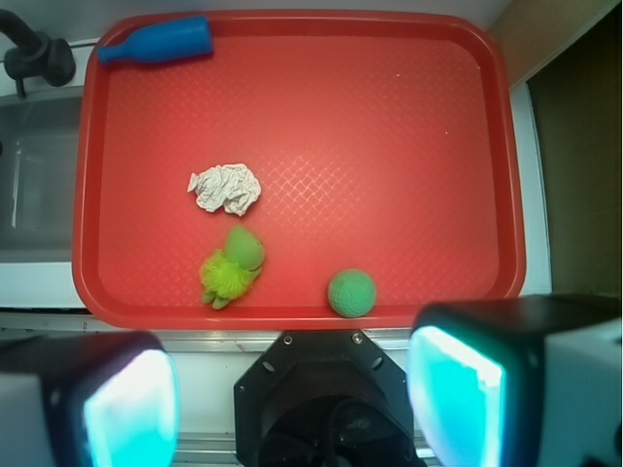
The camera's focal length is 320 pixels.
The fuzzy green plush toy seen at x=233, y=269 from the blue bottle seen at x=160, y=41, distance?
It comes to 0.231 m.

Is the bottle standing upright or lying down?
The bottle is lying on its side.

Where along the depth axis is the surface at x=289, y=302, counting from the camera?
0.289 m or so.

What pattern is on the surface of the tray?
a diamond crosshatch pattern

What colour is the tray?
red

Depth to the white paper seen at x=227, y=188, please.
Looks like 0.291 m.

